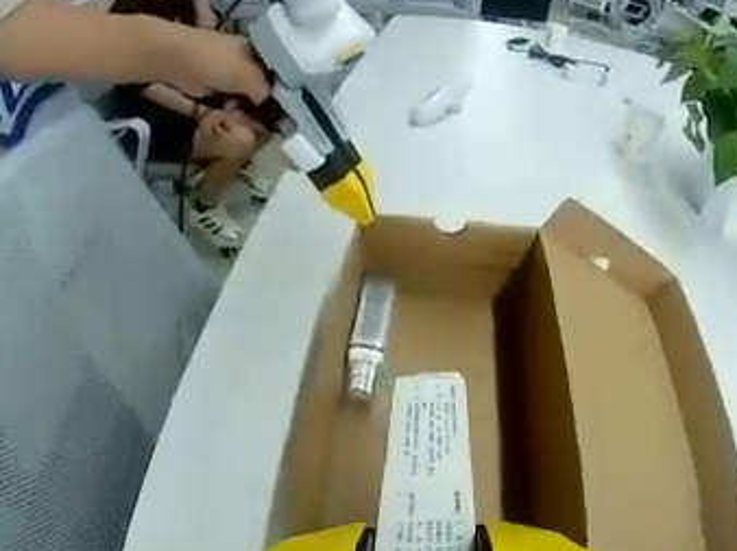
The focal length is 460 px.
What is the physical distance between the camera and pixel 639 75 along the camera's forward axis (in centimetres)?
112.3

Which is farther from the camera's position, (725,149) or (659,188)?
(659,188)

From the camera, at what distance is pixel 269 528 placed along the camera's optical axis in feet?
0.91

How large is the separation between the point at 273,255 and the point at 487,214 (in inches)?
10.01

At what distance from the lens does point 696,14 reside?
4.08 metres

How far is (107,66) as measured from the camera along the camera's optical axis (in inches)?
11.40

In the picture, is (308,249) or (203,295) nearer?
(203,295)

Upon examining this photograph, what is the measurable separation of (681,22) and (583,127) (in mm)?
5375

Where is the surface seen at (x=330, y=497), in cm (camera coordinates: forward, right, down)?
(29.2, -2.9, 15.3)

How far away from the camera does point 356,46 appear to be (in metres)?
0.30

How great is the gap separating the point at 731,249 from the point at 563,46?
1.02 metres

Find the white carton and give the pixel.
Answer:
(421,519)

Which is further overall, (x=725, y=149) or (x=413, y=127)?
(x=413, y=127)

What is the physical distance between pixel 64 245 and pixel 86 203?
0.04m

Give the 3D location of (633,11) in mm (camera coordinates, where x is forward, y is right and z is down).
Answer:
(4506, 3247, -3561)

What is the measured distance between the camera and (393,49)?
109.8 cm

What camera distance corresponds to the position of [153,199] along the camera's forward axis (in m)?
0.39

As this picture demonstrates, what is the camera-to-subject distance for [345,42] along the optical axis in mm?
299

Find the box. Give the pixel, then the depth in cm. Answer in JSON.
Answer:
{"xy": [626, 401], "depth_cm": 27.7}
